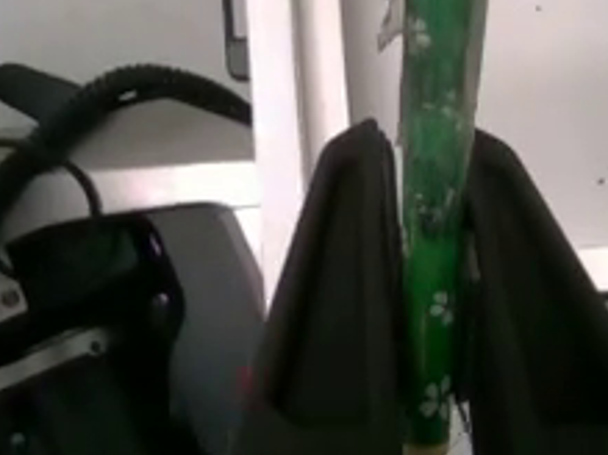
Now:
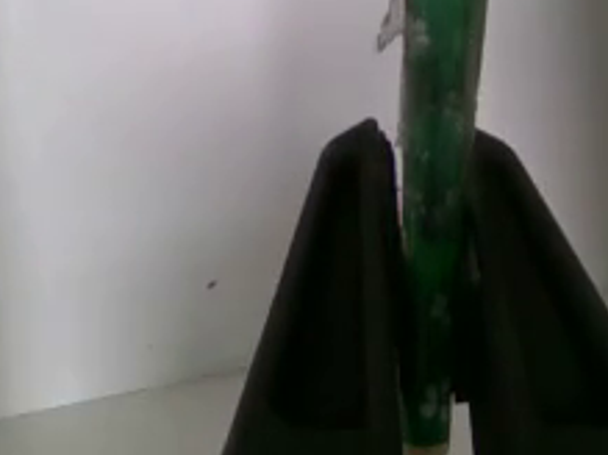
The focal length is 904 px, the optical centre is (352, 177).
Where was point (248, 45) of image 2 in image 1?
[530, 82]
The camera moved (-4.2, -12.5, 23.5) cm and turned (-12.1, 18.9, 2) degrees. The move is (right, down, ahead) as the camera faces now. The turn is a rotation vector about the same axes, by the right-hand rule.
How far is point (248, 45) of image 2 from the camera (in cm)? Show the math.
In image 1: (530, 82)
Lens distortion: small
With the camera's turn undone = (530, 82) rotated by (12.1, -18.9, -2) degrees = (222, -119)
Parallax in y = -119 − 45 = -164 px
Pixels from centre = -119 − 177 = -296 px
Depth = (focal length × move down − pixels from centre × move ahead) / parallax = (904 × (-12.5) − (-296) × 23.5) / (-164) = (-11300 − (-6956)) / (-164) = -4344 / (-164) = 26.5 cm
